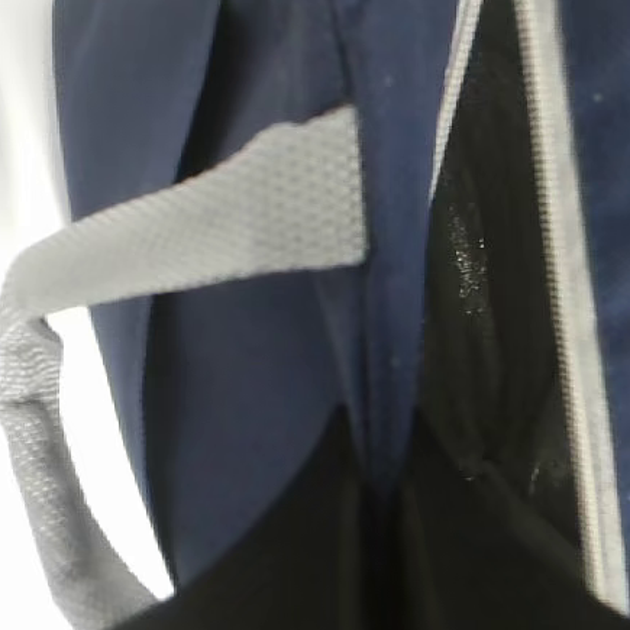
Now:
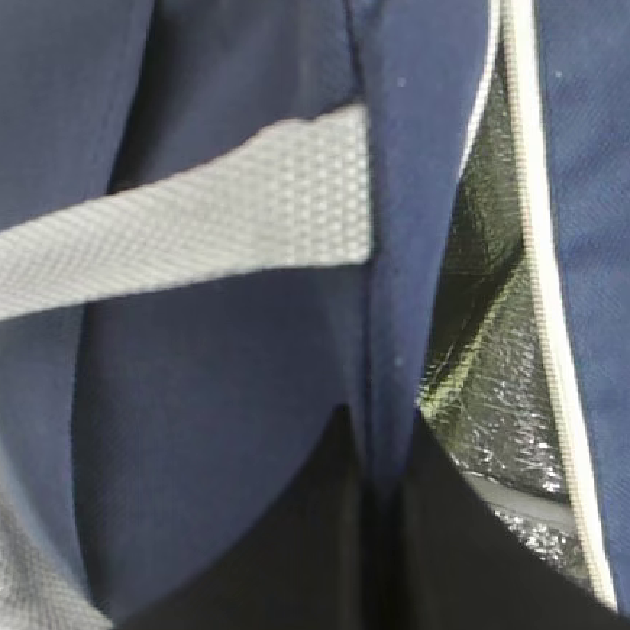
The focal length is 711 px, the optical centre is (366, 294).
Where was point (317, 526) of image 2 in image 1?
on the gripper
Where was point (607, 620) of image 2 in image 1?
on the gripper
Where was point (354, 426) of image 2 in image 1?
on the gripper
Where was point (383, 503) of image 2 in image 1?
on the gripper
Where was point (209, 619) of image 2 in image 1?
on the gripper
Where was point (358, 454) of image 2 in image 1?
on the gripper
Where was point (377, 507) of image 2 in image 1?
on the gripper
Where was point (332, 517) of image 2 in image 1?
on the gripper
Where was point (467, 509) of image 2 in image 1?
on the gripper
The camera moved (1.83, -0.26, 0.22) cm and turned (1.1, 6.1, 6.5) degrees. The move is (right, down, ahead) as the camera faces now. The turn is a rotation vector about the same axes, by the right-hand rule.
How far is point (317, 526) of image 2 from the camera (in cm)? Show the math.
Same point in image 1: it moves with the camera, so can't triangulate
Depth ≈ 8.0 cm
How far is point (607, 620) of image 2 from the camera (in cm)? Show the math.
Same point in image 1: it moves with the camera, so can't triangulate
Depth ≈ 6.2 cm
